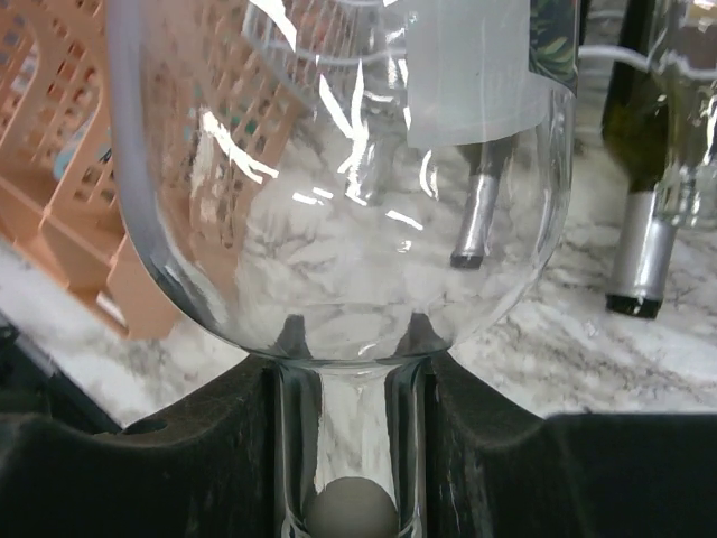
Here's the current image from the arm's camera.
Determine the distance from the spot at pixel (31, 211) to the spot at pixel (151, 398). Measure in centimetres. Around 18.4 cm.
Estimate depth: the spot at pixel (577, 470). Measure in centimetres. Around 3.3 cm.
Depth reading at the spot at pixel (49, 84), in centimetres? Around 40.7 cm.
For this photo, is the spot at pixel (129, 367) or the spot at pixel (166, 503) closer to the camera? The spot at pixel (166, 503).
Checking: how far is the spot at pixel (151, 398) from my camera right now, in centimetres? Around 42.4 cm.
